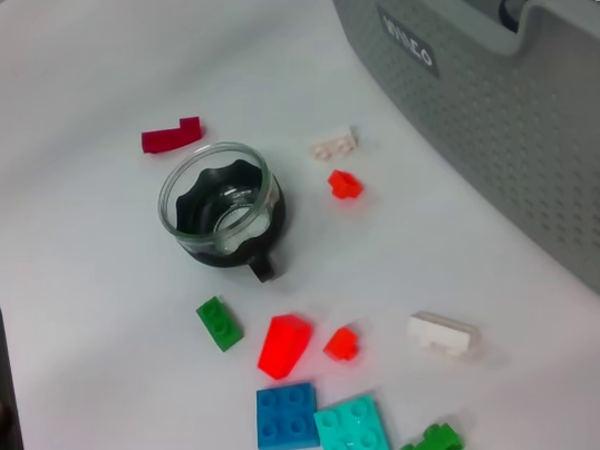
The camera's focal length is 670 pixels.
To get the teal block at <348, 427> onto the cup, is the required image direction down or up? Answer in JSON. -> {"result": "up"}
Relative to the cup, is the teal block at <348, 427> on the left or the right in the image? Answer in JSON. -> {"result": "right"}
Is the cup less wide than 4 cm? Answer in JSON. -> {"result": false}
